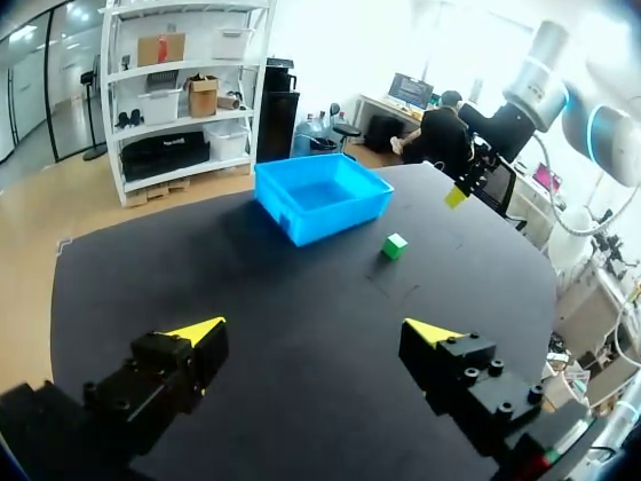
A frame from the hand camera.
- depth gap the surface at column 434, row 277 vs the surface at column 203, row 249 (inches): 2.1
- measured distance the surface at column 382, row 183 to the box at column 322, row 195 (inches): 5.1
- the box at column 322, row 195 observed depth (inches): 20.0
- farther from camera (the surface at column 382, row 183 vs the surface at column 380, row 165): surface at column 380, row 165
- depth reading for the surface at column 211, row 349 (inches): 3.5
- the surface at column 378, row 118 or the surface at column 298, row 324 nearer camera: surface at column 298, row 324
- line length the surface at column 298, row 324 to the surface at column 380, row 165 (inches): 100.1
